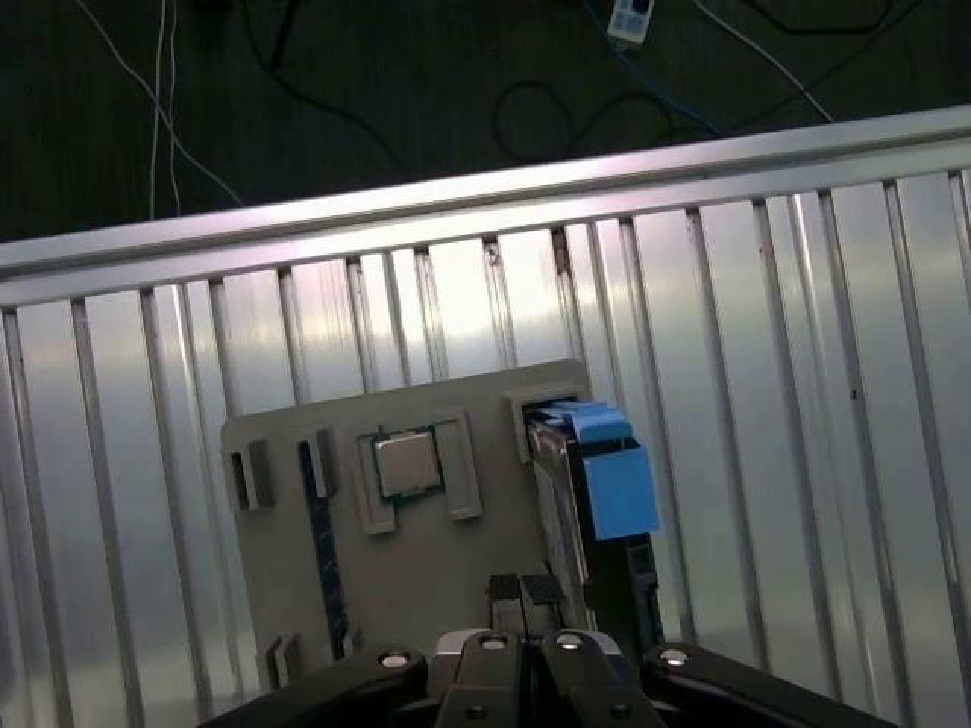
* **distance from the disk located at x=565, y=493 to the square chip located at x=405, y=464:** 139 millimetres
* **the disk z-depth:** 207 millimetres
* **estimated width of the square chip:** 31 millimetres
* **measured depth of the square chip:** 327 millimetres
